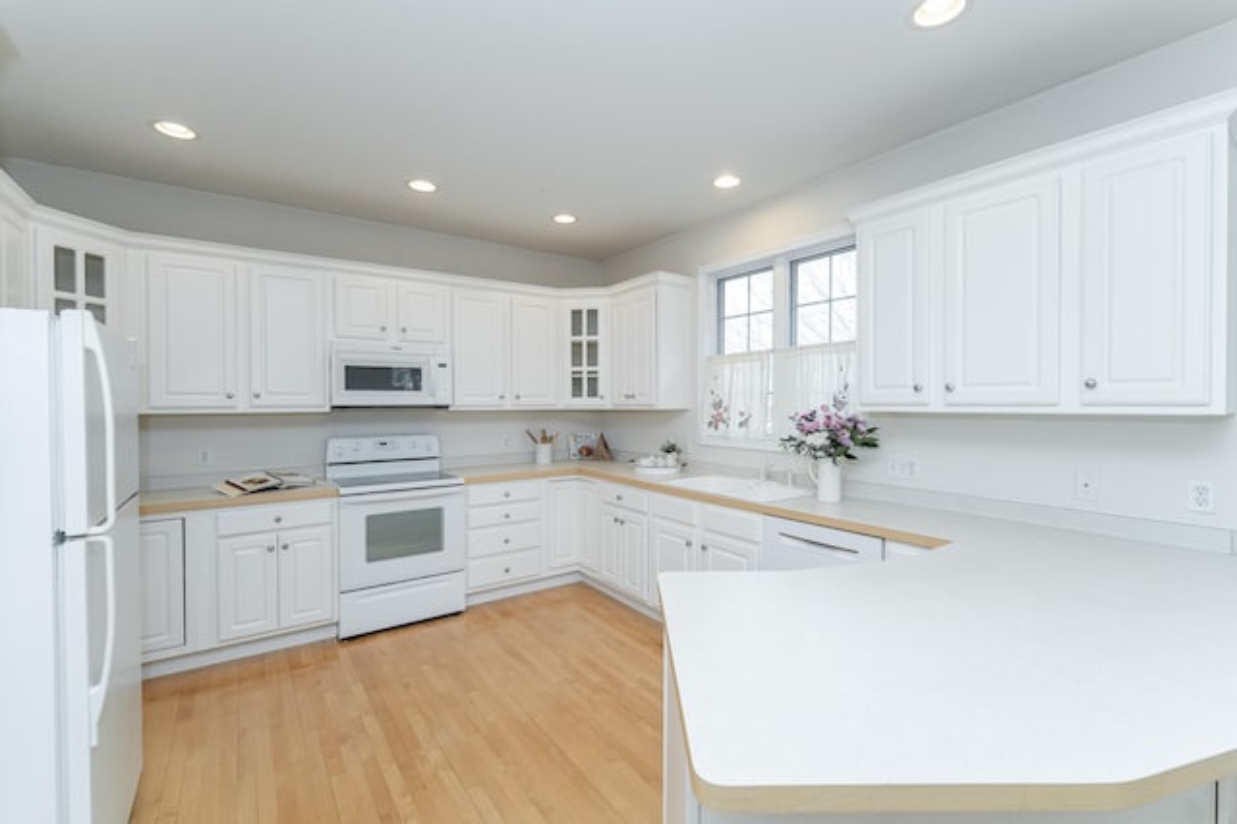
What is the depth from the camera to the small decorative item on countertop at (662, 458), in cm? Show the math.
Edges: (638, 472), (682, 449)
Physical span across the view ≈ 36.3 cm
Span in the image = √((682 - 638)² + (472 - 449)²) = 50 px
Focal length ≈ 540 px
Depth = focal length · physical span / span in the image = 540 · 36.3 / 50 = 392.0 cm
